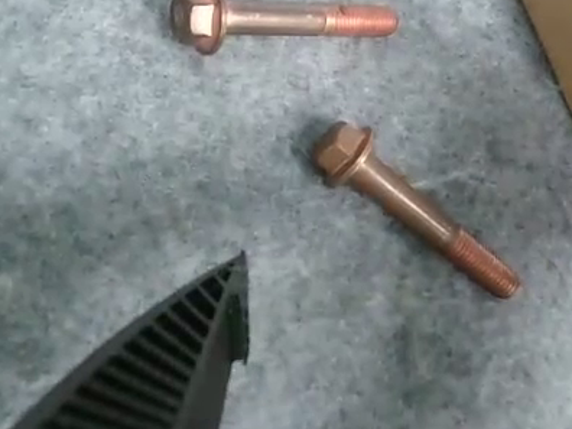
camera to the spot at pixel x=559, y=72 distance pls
The depth is 24.1 cm.
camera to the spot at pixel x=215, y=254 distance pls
The depth is 16.9 cm.
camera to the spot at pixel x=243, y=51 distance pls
The depth is 19.0 cm.
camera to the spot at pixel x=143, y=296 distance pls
The depth is 15.8 cm.
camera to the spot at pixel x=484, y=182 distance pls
The depth is 21.5 cm.
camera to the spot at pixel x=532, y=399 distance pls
The depth is 19.7 cm.
